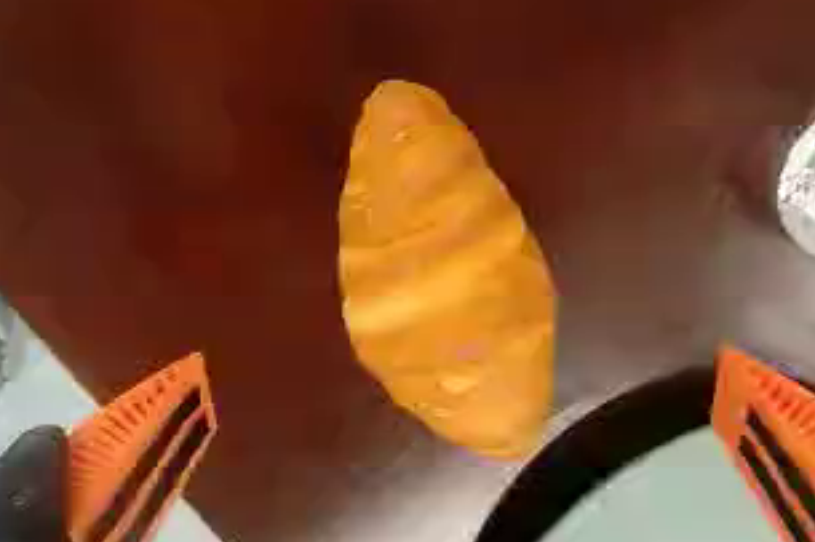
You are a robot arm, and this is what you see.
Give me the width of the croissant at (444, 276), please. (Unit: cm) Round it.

The croissant at (444, 276): about 6 centimeters.

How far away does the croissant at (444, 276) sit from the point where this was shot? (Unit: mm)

Maybe 186 millimeters.

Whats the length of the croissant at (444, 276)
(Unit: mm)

I'd put the croissant at (444, 276) at 109 millimeters.

